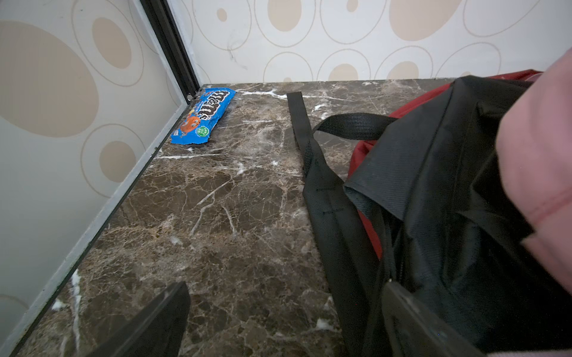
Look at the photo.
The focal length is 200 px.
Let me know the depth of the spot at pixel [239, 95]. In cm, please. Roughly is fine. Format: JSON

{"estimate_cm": 37}

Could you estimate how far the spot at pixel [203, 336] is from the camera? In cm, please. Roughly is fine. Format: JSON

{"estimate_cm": 15}

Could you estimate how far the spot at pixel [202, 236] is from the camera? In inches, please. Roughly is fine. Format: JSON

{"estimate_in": 8}

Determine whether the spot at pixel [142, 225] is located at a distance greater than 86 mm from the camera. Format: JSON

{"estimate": true}

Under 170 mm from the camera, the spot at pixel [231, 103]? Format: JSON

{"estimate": false}

